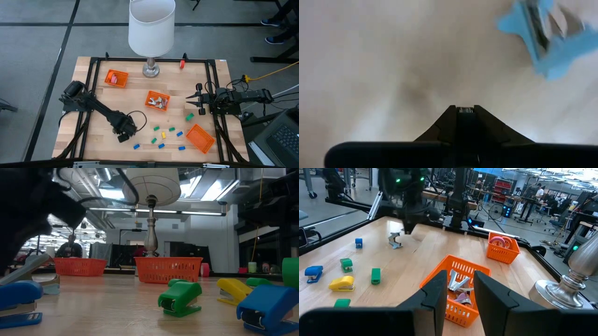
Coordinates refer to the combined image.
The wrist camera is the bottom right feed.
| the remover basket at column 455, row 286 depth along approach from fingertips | 19.7 centimetres |
